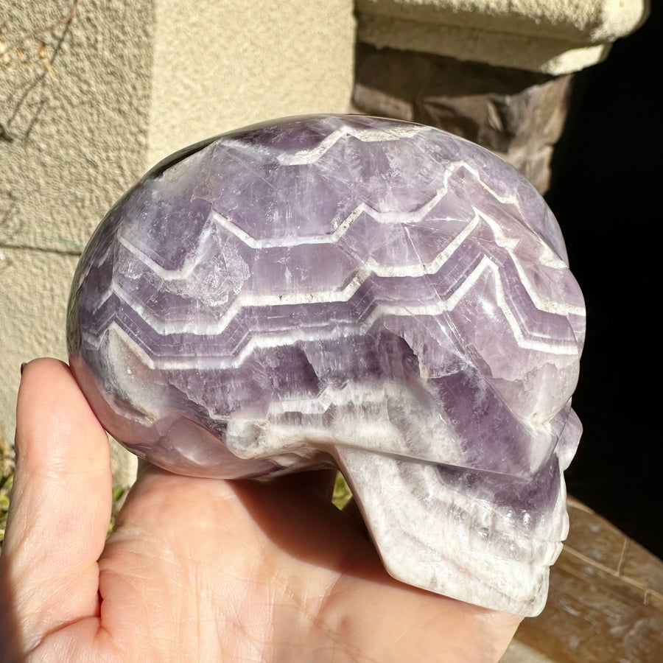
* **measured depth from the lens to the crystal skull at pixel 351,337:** 0.239m
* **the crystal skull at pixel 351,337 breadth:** 0.091m
